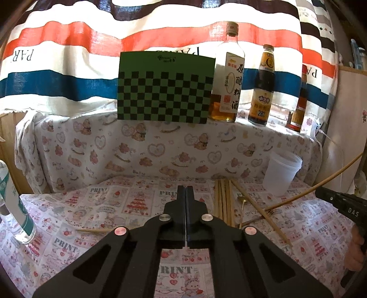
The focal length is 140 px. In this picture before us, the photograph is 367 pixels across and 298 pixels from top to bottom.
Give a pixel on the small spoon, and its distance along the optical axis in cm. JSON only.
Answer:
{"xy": [243, 206], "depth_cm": 26.3}

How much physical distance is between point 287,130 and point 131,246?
48.4 cm

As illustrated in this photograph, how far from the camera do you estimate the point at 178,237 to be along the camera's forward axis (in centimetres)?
6.8

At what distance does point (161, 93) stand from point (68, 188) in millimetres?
371

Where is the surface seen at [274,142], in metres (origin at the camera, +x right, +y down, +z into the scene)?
(0.253, -0.030, 0.330)

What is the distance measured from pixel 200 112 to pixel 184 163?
4.72 inches

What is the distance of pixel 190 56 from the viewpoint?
0.205 m

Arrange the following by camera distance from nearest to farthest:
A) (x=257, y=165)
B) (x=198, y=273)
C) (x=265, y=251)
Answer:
(x=265, y=251) < (x=198, y=273) < (x=257, y=165)

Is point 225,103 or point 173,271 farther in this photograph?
point 225,103

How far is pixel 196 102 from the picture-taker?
0.247 m

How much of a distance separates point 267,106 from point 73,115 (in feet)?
1.625

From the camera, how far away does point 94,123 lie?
0.858 feet

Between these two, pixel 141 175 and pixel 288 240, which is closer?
pixel 288 240

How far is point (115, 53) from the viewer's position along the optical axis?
0.247 meters

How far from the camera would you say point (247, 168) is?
35.4 cm

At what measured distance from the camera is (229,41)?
0.766ft

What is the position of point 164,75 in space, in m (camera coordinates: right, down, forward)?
(-0.031, -0.134, 0.217)

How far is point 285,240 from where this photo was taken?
17.0 centimetres

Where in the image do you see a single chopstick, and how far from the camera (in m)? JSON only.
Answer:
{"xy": [94, 230], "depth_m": 0.172}
